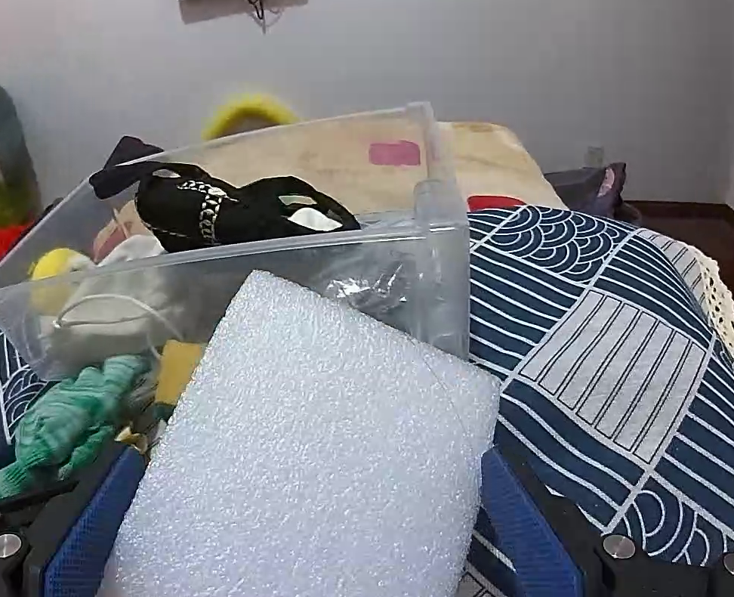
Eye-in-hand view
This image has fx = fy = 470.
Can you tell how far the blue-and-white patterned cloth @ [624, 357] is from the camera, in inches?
I'd say 7.2 in.
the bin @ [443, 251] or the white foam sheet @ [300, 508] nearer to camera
The white foam sheet is the nearer one.
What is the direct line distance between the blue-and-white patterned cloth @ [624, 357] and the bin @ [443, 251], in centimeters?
Approximately 10.0 cm.
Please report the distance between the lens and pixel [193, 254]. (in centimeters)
Depth: 17.0 cm.
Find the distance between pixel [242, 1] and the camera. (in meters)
It's 1.256 m away.
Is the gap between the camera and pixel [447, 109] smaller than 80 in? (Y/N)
Y
